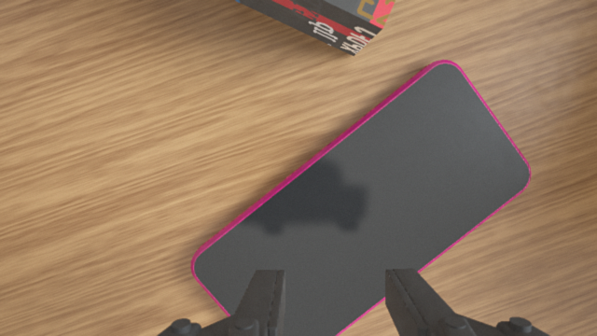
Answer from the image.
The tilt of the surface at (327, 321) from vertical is 90°.
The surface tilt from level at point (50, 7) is 0°.
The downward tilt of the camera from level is 83°.
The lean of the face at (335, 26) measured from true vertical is 0°.
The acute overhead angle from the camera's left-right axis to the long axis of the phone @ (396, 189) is 39°.
